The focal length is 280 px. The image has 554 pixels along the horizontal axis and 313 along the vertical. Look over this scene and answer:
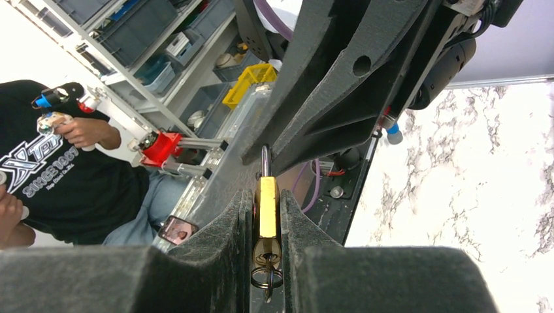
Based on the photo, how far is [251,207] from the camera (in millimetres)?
118

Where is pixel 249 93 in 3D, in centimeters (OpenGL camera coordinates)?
(-11.6, 25.7, -112.4)

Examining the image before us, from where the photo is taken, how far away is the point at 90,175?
0.969 metres

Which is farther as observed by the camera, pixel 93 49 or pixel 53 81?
pixel 53 81

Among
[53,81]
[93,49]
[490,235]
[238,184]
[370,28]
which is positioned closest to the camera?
[370,28]

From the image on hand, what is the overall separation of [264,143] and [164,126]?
228.3 cm

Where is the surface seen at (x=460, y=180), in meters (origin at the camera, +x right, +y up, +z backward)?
(0.344, -0.043, -0.532)

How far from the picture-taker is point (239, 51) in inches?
115.69

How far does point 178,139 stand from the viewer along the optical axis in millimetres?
1127

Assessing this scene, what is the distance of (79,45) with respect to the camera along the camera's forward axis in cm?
181.5

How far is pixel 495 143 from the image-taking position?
541 mm

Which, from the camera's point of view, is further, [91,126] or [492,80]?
[91,126]

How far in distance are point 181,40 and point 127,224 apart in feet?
5.435

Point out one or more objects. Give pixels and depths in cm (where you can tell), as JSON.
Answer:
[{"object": "brass padlock", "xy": [266, 205], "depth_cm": 12.0}, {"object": "ring", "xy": [266, 272]}]

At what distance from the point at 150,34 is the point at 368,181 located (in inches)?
74.89

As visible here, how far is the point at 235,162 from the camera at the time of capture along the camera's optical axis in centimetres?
91.4

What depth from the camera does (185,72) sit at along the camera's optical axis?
2.194 meters

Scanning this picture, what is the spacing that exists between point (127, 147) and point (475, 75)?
115.6cm
